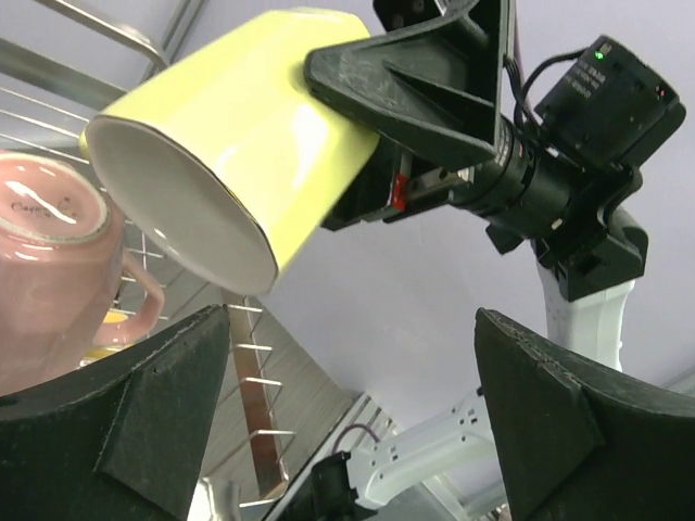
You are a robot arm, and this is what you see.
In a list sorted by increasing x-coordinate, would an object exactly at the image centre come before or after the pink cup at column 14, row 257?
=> After.
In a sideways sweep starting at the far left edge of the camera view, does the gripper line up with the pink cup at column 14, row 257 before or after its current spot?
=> Before.
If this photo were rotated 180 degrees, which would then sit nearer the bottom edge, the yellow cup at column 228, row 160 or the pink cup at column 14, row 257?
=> The yellow cup.
